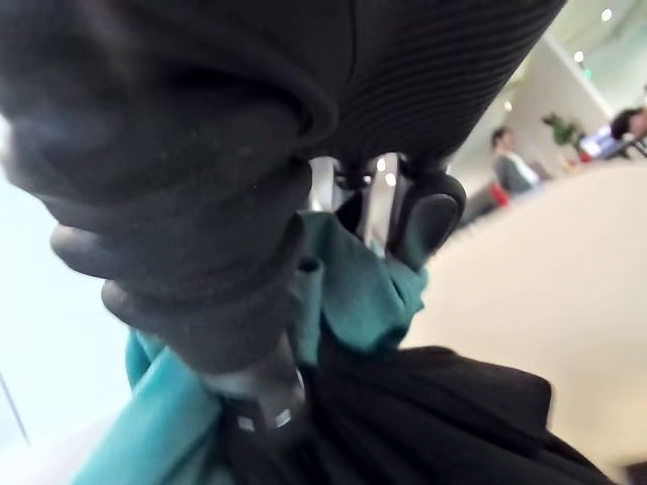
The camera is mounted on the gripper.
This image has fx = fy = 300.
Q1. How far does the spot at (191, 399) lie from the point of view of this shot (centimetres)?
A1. Approx. 7.1 centimetres.

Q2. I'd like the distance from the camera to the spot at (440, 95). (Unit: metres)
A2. Approx. 0.064 metres.

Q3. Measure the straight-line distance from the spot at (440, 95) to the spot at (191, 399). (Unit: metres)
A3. Approx. 0.087 metres.

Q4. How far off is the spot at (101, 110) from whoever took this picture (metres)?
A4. Approx. 0.038 metres.

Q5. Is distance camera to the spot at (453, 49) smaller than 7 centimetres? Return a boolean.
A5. True

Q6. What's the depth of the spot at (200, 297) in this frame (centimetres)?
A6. Approx. 5.6 centimetres.

